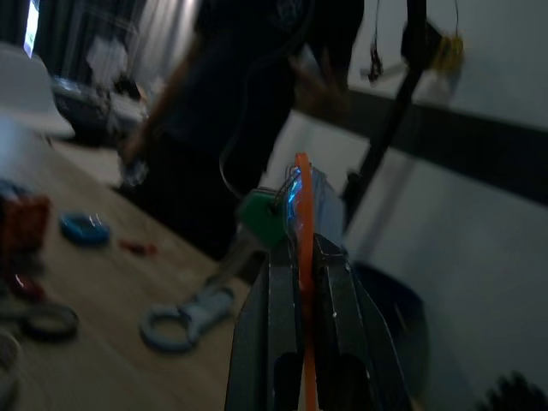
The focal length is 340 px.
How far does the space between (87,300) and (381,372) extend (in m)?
0.388

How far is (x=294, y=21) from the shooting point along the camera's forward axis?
844 millimetres

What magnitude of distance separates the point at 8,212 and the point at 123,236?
0.576 ft

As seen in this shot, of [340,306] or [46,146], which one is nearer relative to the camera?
[340,306]

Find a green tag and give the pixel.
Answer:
(259, 218)

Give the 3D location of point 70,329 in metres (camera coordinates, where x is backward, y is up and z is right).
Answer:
(-0.324, -0.116, -0.196)

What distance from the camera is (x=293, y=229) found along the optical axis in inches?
4.14

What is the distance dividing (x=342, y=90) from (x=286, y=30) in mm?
227

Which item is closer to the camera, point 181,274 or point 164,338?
point 164,338

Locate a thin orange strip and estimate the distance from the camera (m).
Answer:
(302, 215), 0.103 m

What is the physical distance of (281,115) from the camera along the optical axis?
2.944 feet

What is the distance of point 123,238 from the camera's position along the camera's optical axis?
1.743ft

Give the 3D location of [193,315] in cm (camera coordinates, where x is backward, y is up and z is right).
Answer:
(-41.6, -13.1, -10.0)

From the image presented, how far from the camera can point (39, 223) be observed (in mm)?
416

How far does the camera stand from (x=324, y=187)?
142 millimetres

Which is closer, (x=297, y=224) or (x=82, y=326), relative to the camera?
(x=297, y=224)

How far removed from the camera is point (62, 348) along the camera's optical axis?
300 millimetres

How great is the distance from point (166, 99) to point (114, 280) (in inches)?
24.20

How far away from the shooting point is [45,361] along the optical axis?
0.281 meters
